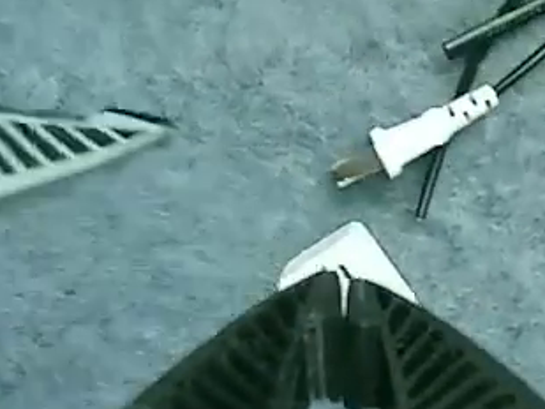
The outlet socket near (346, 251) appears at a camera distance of 240 mm.
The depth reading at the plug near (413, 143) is 237 mm.
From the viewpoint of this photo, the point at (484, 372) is 103 mm away.
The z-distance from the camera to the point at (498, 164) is 239 mm.
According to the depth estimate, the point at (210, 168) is 254 mm from the camera.
